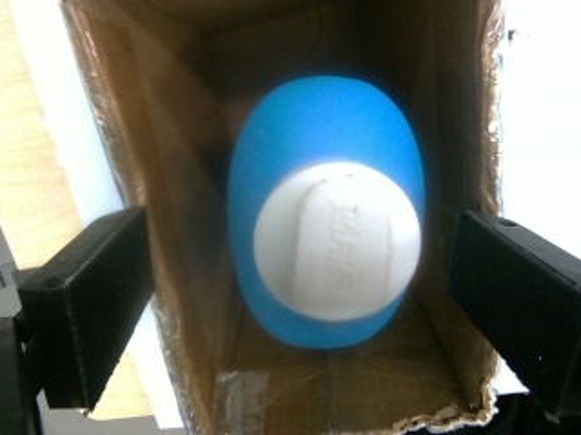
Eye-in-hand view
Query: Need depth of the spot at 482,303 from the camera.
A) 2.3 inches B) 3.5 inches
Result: B
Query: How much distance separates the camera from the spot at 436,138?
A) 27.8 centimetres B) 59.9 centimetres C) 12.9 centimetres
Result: C
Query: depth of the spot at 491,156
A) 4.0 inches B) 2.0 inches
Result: A
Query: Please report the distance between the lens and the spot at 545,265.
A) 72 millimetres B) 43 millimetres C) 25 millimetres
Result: A
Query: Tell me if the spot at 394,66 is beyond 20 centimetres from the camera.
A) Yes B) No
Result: B
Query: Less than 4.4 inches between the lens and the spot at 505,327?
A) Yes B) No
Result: A
